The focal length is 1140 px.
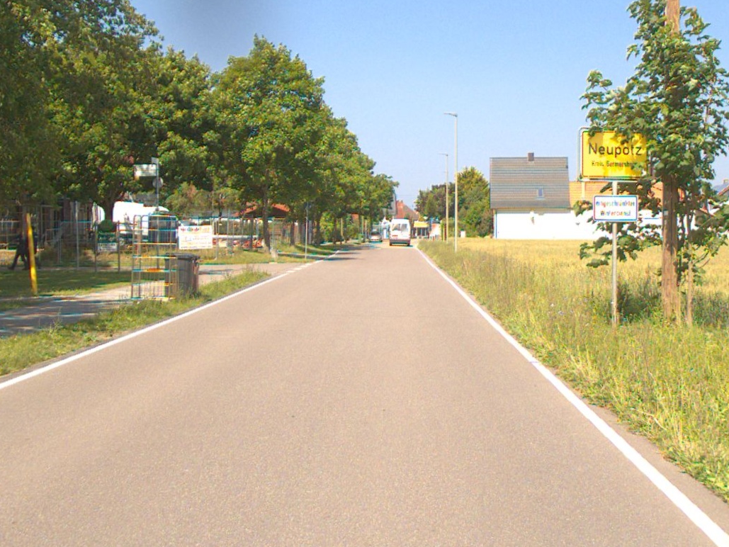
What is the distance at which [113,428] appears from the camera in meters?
9.07

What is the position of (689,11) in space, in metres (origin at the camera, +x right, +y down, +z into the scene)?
(4.25, -3.25, 14.65)

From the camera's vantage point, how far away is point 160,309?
855 inches

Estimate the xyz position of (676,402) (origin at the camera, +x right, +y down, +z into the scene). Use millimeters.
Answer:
(2540, 999, 9217)

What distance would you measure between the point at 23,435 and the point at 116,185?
47157mm

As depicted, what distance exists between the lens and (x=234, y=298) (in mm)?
26287

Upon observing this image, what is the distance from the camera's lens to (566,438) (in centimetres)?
865

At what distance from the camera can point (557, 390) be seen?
11208 millimetres

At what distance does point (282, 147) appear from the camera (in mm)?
59783

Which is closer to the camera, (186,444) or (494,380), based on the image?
(186,444)

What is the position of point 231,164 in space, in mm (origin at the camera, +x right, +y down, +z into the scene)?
(-6737, -5264, 58267)

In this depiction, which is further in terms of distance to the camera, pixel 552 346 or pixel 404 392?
pixel 552 346

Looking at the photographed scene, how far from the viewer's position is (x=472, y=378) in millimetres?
12229

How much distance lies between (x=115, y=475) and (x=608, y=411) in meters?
4.48

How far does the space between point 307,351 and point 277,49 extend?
44772 mm

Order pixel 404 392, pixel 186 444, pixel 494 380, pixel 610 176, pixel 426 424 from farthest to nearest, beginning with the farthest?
pixel 610 176, pixel 494 380, pixel 404 392, pixel 426 424, pixel 186 444

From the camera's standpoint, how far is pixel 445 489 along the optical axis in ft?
22.7

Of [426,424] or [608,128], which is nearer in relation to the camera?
[426,424]

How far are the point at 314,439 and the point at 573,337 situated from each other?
18.4 ft

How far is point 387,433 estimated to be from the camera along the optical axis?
887cm

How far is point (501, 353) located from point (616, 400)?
4.61m

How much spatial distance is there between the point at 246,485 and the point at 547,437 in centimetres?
266

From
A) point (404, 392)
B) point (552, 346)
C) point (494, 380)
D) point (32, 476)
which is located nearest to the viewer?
point (32, 476)
